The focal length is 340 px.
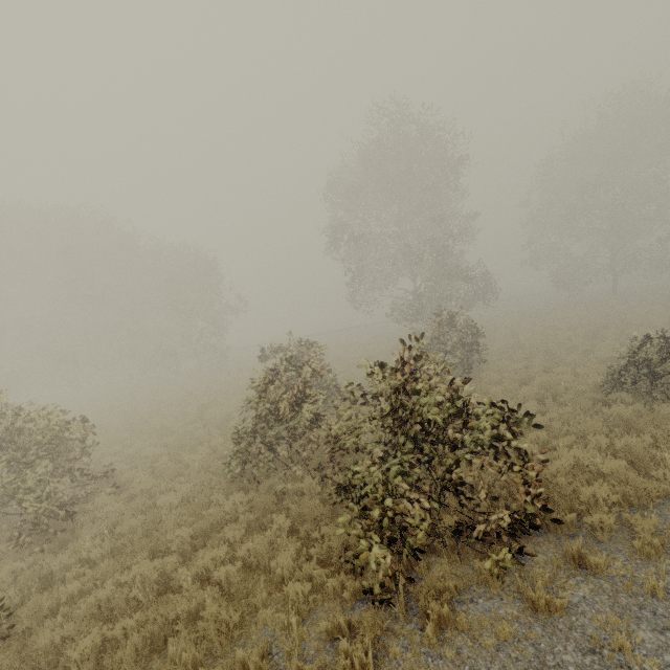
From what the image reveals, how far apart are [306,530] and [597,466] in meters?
6.45

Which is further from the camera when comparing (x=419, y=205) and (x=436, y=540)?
(x=419, y=205)

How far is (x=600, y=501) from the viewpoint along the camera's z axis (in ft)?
19.1

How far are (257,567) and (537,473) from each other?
548 centimetres

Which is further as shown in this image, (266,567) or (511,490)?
(511,490)

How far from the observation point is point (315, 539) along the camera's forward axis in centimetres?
700

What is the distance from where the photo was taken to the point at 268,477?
10.0 m

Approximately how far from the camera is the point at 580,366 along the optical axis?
14.6 m

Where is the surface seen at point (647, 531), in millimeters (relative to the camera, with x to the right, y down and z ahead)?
(4894, 3074, 5246)

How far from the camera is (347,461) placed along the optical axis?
8836 millimetres

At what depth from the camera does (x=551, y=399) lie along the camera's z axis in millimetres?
11438

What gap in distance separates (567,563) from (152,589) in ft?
23.6

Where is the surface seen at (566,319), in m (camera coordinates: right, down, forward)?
(16.92, -1.11, 24.44)

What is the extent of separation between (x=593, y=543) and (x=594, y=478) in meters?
2.19

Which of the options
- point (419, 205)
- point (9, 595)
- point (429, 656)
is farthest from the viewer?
point (419, 205)

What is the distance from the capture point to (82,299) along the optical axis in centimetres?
2583

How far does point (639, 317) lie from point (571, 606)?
22.7 metres

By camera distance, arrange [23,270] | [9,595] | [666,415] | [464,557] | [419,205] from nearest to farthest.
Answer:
[464,557] → [9,595] → [666,415] → [419,205] → [23,270]

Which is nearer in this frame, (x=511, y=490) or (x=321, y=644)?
(x=321, y=644)

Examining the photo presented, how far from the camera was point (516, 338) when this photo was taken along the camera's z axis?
21656mm

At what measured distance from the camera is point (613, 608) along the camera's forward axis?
14.6ft
